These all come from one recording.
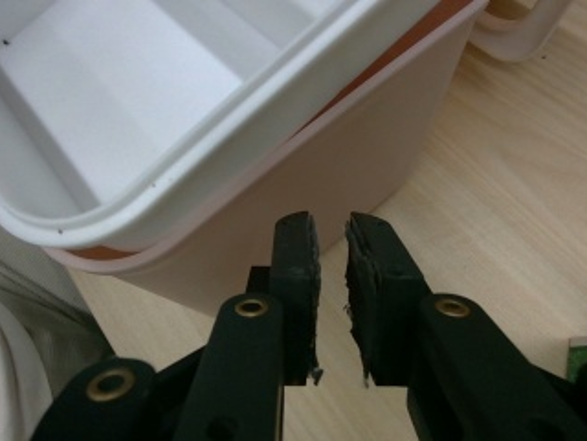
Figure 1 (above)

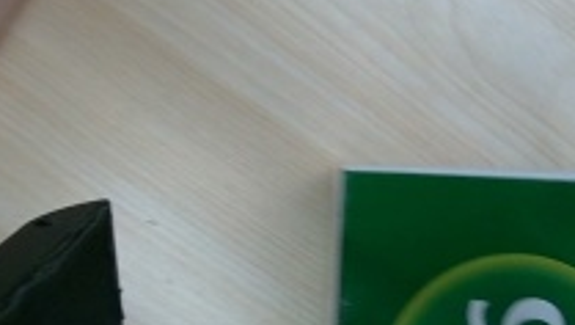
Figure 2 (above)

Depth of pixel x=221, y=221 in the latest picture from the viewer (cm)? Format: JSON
{"estimate_cm": 20.0}

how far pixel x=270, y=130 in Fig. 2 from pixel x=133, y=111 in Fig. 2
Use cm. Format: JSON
{"estimate_cm": 4.6}

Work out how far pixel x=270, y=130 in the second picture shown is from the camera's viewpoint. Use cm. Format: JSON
{"estimate_cm": 19.9}

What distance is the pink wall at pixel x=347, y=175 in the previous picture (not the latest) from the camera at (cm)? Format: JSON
{"estimate_cm": 15.0}

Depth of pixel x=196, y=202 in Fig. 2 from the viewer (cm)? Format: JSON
{"estimate_cm": 20.0}

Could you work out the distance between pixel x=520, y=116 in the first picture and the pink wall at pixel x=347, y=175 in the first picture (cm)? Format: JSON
{"estimate_cm": 15.4}

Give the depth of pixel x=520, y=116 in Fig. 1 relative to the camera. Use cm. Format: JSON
{"estimate_cm": 23.9}

